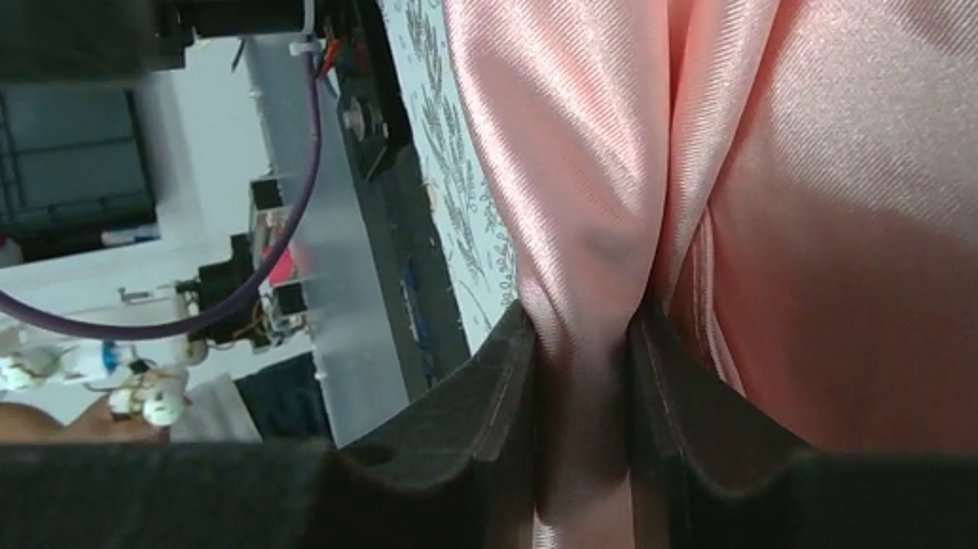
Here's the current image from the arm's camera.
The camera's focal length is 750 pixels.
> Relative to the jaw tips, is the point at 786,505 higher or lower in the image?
lower
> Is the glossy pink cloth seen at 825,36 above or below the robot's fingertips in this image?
above
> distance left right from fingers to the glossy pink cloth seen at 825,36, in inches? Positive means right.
1.3
